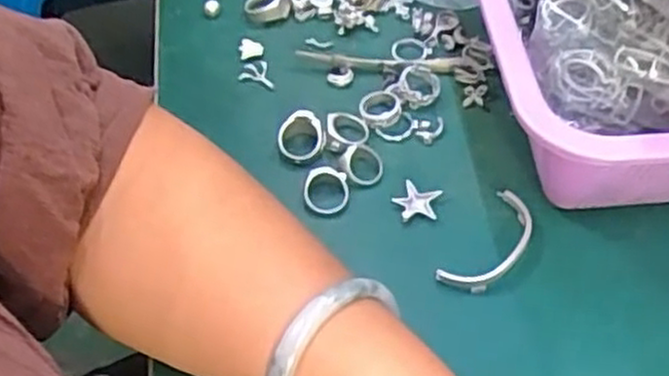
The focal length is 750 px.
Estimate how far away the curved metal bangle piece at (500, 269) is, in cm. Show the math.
Edges: (519, 196), (448, 287)
True span ≈ 5.7 cm
Span in pixels = √((519 - 448)² + (287 - 196)²) = 115 px
Depth = focal length × true span / span in pixels = 750 × 5.7 / 115 = 37.2 cm
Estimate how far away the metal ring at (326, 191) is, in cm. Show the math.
Edges: (326, 165), (326, 218)
True span ≈ 2.8 cm
Span in pixels = 218 - 165 = 53 px
Depth = focal length × true span / span in pixels = 750 × 2.8 / 53 = 39.6 cm
